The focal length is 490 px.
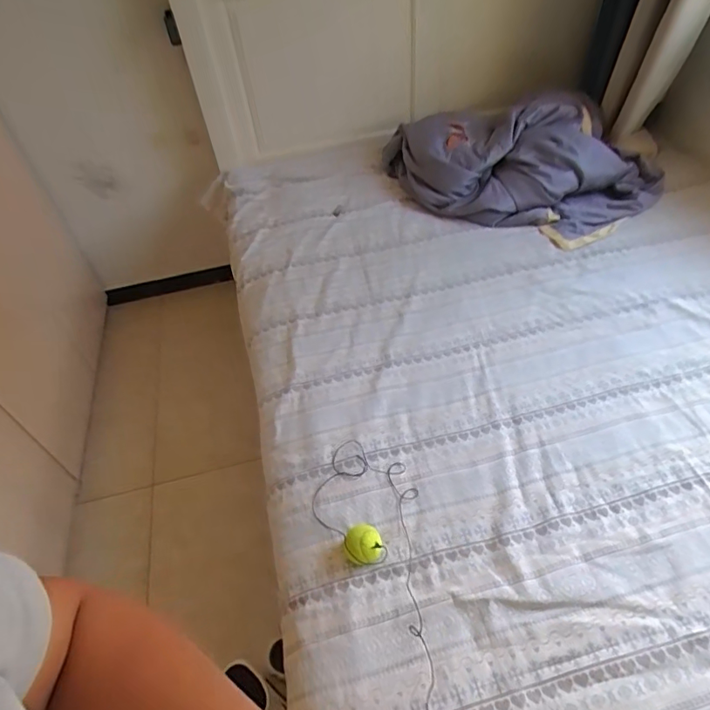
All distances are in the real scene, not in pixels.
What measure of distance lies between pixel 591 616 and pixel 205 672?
694 millimetres

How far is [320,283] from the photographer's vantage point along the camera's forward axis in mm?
1375

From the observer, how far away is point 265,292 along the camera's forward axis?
1.37 meters

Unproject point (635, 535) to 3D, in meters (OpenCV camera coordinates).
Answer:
(0.486, 0.314, 0.850)

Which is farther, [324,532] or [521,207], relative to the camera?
[521,207]

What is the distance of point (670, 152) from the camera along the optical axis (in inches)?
64.65

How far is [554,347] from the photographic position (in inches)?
45.03

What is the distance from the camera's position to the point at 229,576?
4.392 ft

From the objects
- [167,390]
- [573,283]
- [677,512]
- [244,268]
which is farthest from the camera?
[167,390]

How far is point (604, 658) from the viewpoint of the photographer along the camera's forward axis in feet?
2.38

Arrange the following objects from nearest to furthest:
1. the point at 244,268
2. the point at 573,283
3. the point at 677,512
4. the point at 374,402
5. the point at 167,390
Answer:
the point at 677,512 < the point at 374,402 < the point at 573,283 < the point at 244,268 < the point at 167,390

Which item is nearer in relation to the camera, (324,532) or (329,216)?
(324,532)

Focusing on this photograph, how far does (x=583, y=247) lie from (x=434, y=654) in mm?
1113

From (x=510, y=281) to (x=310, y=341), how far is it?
55.9 cm

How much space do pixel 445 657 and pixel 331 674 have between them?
0.18 m

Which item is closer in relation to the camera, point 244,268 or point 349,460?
point 349,460

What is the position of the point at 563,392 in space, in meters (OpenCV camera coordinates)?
(0.450, 0.080, 1.061)

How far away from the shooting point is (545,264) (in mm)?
1346

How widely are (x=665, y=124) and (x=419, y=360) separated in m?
1.26

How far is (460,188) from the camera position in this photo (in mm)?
1503

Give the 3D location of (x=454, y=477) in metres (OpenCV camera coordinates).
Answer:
(0.192, 0.236, 0.943)

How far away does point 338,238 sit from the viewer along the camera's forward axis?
4.780 feet

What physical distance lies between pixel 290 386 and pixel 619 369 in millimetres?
736
